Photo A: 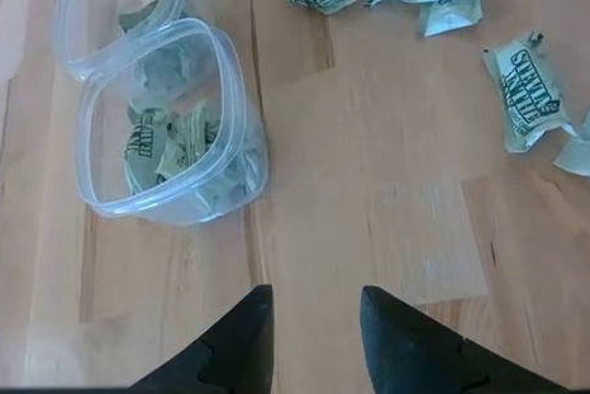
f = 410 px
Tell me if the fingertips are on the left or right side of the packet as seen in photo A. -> left
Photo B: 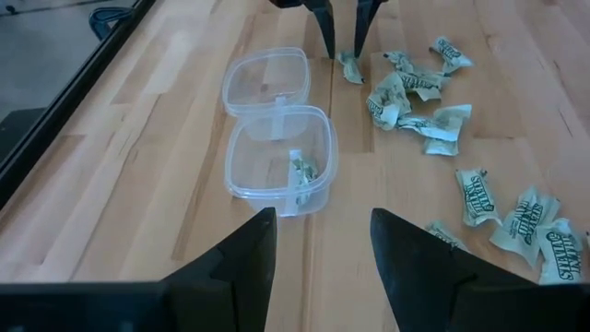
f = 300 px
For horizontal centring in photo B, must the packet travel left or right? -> left
